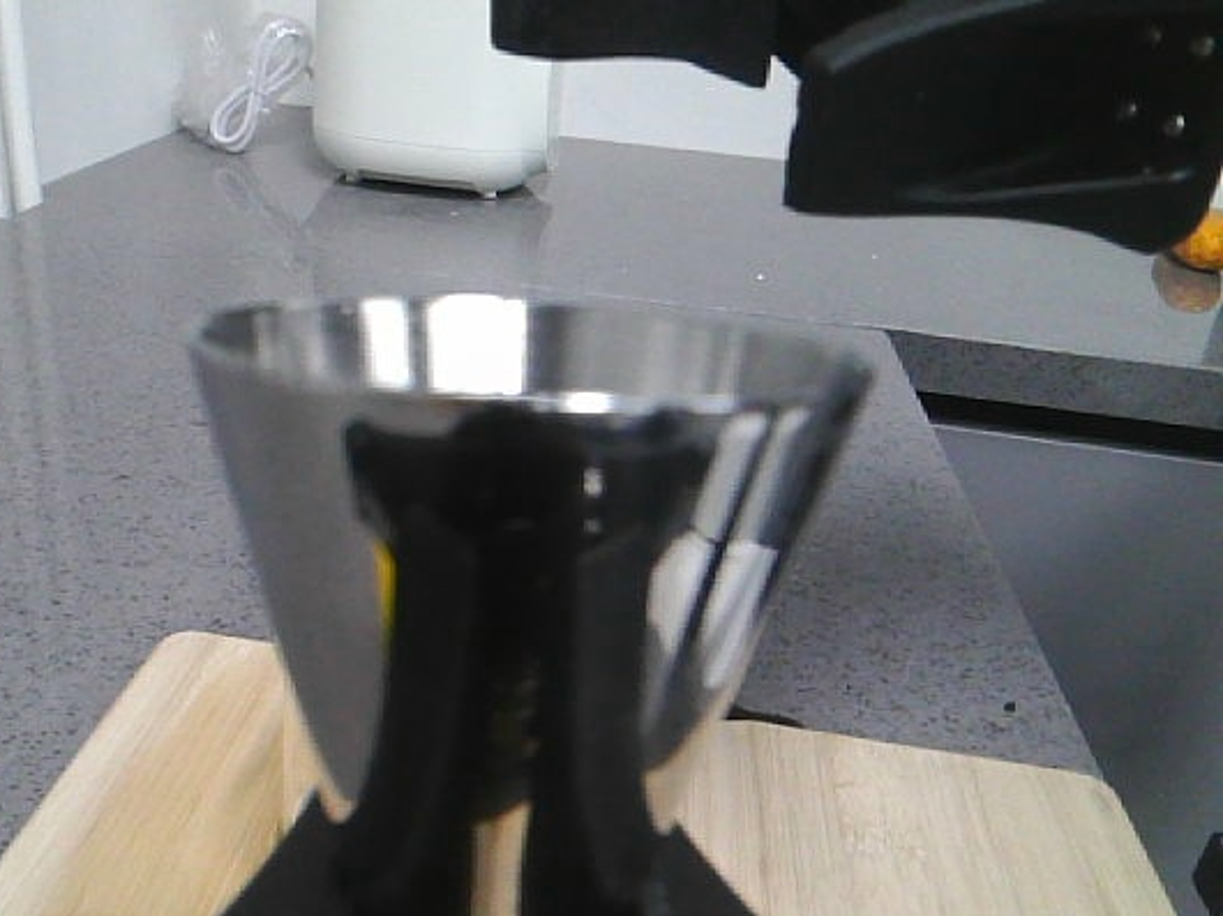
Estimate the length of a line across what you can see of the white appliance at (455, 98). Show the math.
True size ≈ 20.4 cm
Opposite edges: (314, 98), (550, 98)
Size in pixels = 550 - 314 = 236 px
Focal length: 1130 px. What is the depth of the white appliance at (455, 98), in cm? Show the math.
Depth = focal length × true size / size in pixels = 1130 × 20.4 / 236 = 97.7 cm
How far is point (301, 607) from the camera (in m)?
0.072
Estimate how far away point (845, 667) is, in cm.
39.8
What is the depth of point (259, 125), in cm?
119.6
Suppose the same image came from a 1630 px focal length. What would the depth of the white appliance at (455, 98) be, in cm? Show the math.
Depth = focal length × true size / size in pixels = 1630 × 20.4 / 236 = 140.9 cm
